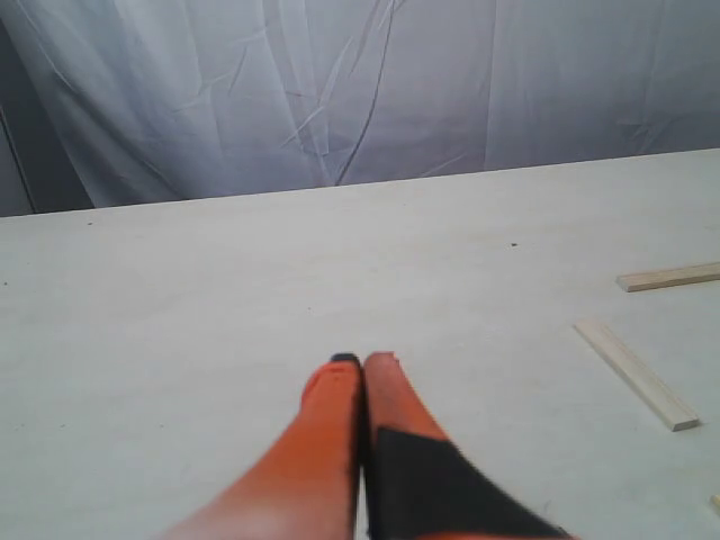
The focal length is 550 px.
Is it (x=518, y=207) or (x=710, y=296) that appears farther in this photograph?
(x=518, y=207)

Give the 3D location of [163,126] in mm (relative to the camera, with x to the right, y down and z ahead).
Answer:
(-284, -173, 813)

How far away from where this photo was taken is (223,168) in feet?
2.737

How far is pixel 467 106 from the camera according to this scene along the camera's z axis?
2.681 ft

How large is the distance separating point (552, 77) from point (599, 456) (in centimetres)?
61.8

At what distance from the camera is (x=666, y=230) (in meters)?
0.580

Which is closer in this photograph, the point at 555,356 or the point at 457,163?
the point at 555,356

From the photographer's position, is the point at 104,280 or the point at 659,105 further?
the point at 659,105

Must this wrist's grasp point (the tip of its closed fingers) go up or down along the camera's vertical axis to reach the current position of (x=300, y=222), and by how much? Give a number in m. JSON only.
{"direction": "up", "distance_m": 0.057}

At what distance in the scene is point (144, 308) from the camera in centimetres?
47.9

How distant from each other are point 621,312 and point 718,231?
0.207m

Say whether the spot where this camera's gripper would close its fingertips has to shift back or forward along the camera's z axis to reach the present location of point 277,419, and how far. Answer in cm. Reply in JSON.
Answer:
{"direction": "forward", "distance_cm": 24.5}

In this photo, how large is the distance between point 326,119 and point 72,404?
1.754ft

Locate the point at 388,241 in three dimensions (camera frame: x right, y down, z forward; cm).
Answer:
(3.2, -0.4, 57.3)

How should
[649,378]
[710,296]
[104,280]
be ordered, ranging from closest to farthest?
[649,378] < [710,296] < [104,280]

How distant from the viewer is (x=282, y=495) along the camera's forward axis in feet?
0.220

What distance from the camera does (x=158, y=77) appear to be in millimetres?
763

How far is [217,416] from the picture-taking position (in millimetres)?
368

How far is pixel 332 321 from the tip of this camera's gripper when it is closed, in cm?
33.8

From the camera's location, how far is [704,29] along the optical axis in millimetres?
796

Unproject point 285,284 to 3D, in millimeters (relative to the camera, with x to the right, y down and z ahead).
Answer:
(-67, 36, 507)

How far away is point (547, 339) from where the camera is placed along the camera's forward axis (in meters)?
0.428

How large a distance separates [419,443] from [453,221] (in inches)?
21.31

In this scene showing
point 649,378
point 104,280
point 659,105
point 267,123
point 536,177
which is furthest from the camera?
point 659,105

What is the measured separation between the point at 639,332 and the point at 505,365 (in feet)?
0.382

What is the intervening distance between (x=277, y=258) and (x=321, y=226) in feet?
0.258

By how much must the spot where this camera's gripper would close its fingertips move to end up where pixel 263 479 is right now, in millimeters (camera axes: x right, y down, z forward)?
(-14, -2, -49)
